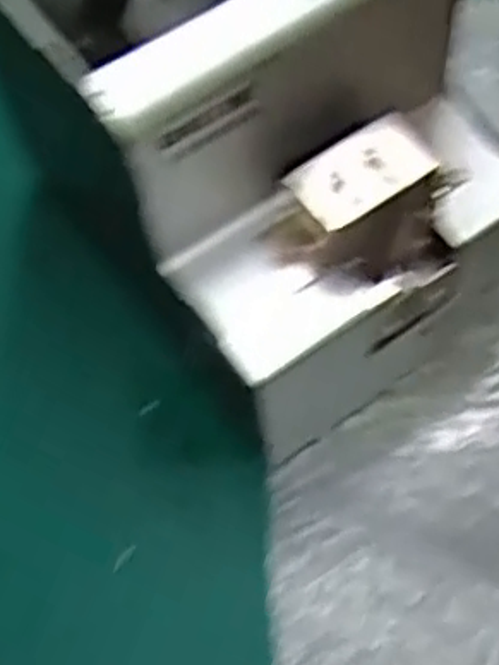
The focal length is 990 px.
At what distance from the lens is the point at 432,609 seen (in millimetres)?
332

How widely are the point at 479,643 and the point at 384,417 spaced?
0.305 feet

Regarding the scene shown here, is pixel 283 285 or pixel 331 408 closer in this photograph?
pixel 283 285

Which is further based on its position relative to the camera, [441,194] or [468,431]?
[468,431]

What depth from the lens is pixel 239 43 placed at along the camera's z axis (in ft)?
0.941

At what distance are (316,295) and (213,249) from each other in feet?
0.119

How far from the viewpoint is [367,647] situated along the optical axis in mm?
333

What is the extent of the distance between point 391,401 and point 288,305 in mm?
85

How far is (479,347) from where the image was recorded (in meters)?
0.395

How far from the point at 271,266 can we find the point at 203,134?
5.2 cm

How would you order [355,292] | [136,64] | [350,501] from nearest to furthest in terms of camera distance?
[136,64]
[355,292]
[350,501]

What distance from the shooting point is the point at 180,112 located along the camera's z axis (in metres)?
0.278

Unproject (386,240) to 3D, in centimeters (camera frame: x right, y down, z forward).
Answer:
(4.5, -3.0, 32.1)

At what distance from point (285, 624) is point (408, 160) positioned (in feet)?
0.530

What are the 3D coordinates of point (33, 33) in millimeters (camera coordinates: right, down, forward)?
(-61, -86, 294)

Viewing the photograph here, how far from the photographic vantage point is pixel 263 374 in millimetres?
310

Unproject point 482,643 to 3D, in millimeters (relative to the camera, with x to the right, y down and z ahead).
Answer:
(79, 106, 327)

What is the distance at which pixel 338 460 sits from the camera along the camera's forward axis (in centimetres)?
37.0

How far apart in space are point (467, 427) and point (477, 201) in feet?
0.307

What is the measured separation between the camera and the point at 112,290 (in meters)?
0.397

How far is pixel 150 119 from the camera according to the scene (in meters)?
0.275

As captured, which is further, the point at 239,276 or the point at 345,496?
the point at 345,496

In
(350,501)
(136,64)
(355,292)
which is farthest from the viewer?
(350,501)
